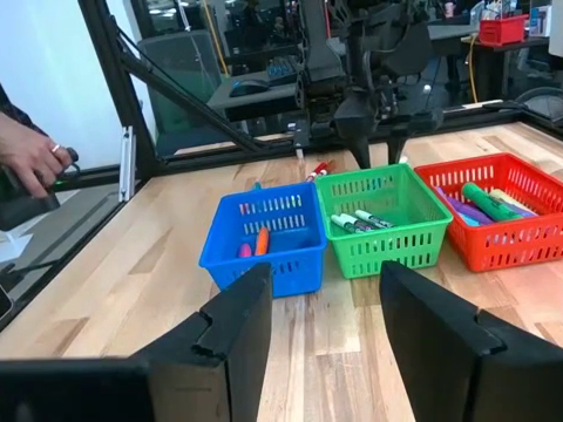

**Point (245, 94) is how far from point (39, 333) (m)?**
0.847

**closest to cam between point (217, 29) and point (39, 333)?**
point (39, 333)

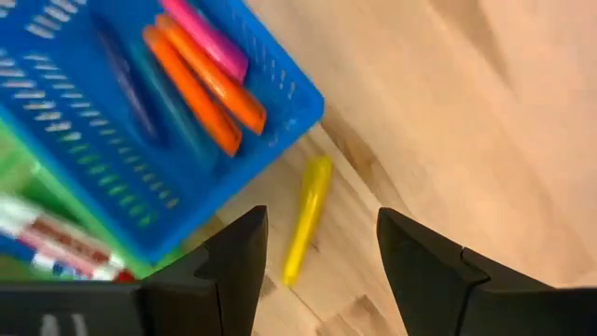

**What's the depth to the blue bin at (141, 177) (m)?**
0.174

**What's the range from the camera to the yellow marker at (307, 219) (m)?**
0.188

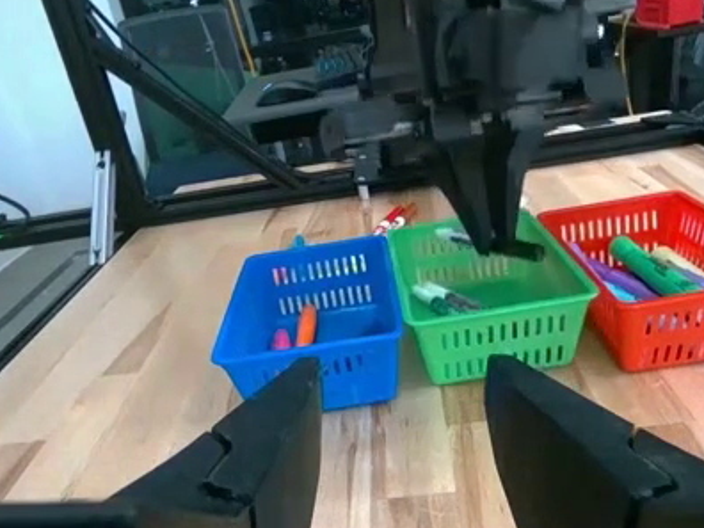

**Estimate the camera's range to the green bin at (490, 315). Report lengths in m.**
0.325

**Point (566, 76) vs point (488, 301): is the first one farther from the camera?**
No.

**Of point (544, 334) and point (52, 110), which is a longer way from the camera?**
point (52, 110)

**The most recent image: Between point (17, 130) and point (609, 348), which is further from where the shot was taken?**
point (17, 130)

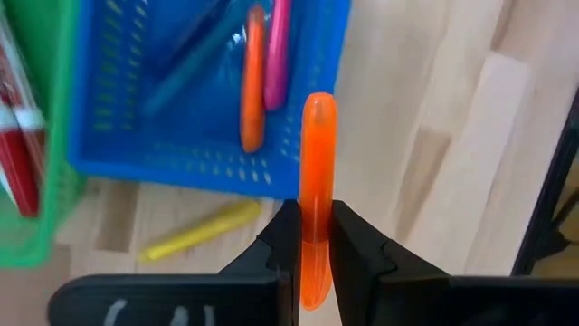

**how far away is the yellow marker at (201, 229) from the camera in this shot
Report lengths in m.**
0.194

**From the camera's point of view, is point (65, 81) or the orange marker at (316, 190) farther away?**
point (65, 81)

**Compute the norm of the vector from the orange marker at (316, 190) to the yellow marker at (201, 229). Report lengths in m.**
0.124

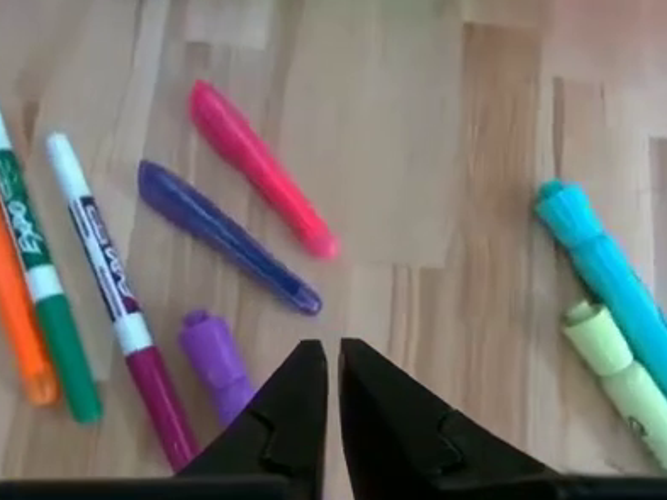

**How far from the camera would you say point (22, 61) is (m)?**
0.212

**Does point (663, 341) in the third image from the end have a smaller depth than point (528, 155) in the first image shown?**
Yes.

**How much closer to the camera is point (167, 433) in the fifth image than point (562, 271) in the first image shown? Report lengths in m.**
0.136

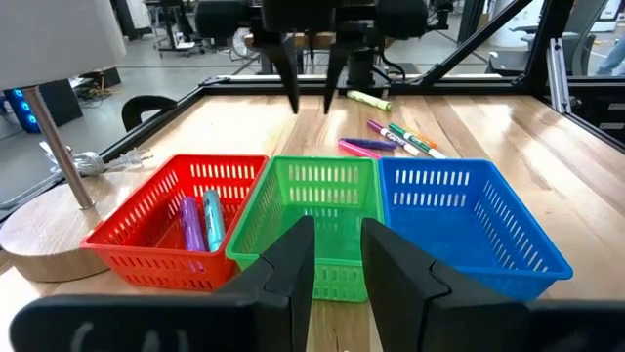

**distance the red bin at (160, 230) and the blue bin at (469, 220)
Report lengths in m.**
0.322

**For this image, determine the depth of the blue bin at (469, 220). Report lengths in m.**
0.329

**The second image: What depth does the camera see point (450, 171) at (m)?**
0.189

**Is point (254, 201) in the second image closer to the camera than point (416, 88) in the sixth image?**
Yes.

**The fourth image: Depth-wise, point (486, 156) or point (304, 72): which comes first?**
point (304, 72)

